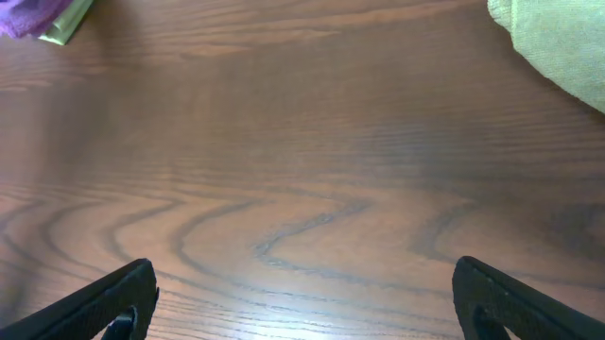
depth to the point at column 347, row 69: 30 cm
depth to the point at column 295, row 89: 31 cm
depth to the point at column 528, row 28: 24 cm
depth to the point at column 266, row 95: 32 cm
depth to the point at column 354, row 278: 25 cm
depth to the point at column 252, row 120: 32 cm
